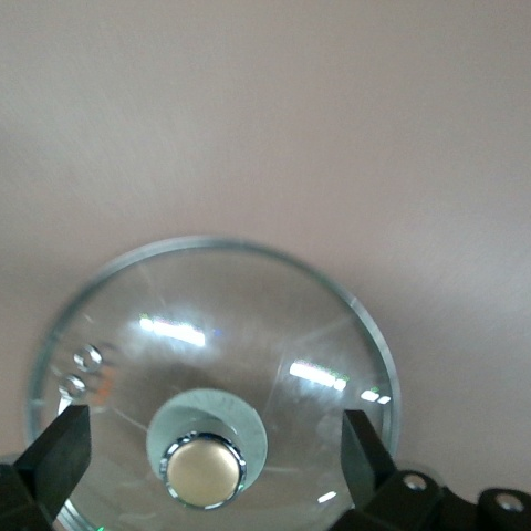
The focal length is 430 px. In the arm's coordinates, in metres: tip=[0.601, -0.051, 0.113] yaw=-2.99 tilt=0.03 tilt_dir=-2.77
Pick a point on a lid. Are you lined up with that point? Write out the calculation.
Lid: pixel (218, 321)
Going straight down, the gripper lands at: (222, 352)
Gap right in the picture: about -0.002 m
Gap up in the picture: about 0.021 m
Picture right, in the arm's axes = (cos(yaw), sin(yaw)) = (cos(-2.99), sin(-2.99)) = (-0.989, -0.151)
Picture up, in the arm's axes = (-sin(yaw), cos(yaw)) = (0.151, -0.989)
Move = gap right * picture right + gap up * picture up = -0.002 * (-0.989, -0.151) + 0.021 * (0.151, -0.989) = (0.005, -0.020) m
New position = tip + move = (0.601, -0.051) + (0.005, -0.020) = (0.606, -0.071) m
Length of the move = sqrt(0.005^2 + (-0.020)^2) = 0.021 m
Lined up (within 0.02 m)? 0.021 >= 0.02, so no
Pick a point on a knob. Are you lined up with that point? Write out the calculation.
Knob: pixel (204, 470)
Going straight down, the gripper lands at: (222, 352)
Gap right in the picture: about -0.009 m
Gap up in the picture: about -0.046 m
Picture right, in the arm's axes = (cos(yaw), sin(yaw)) = (cos(-2.99), sin(-2.99)) = (-0.989, -0.151)
Picture up, in the arm's axes = (-sin(yaw), cos(yaw)) = (0.151, -0.989)
Move = gap right * picture right + gap up * picture up = -0.009 * (-0.989, -0.151) + (-0.046) * (0.151, -0.989) = (0.002, 0.047) m
New position = tip + move = (0.601, -0.051) + (0.002, 0.047) = (0.603, -0.004) m
Length of the move = sqrt(0.002^2 + 0.047^2) = 0.047 m
Lined up (within 0.02 m)? 0.047 >= 0.02, so no
